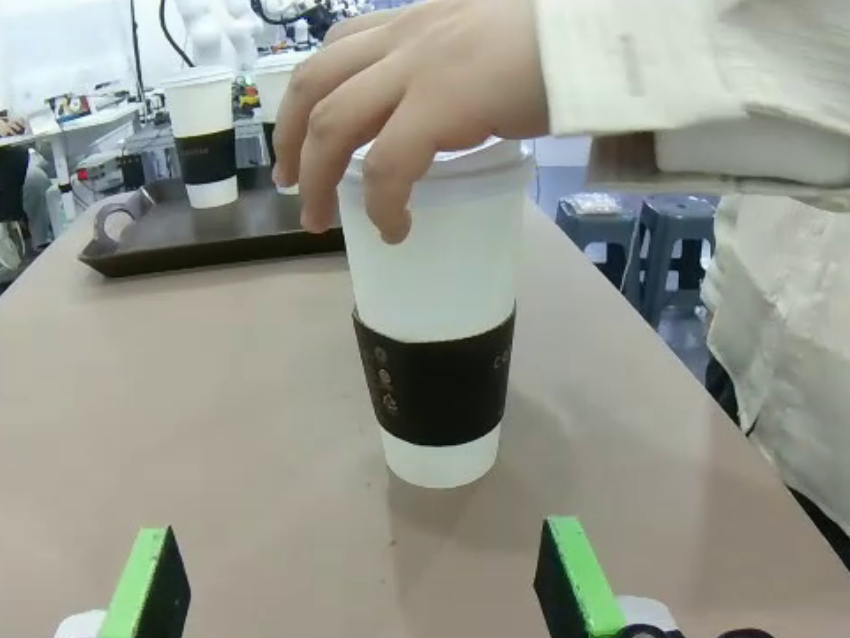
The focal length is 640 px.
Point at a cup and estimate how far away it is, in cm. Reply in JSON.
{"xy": [433, 319], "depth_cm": 26.3}
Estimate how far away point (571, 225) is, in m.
2.112
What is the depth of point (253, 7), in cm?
234.3
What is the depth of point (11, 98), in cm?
187.4
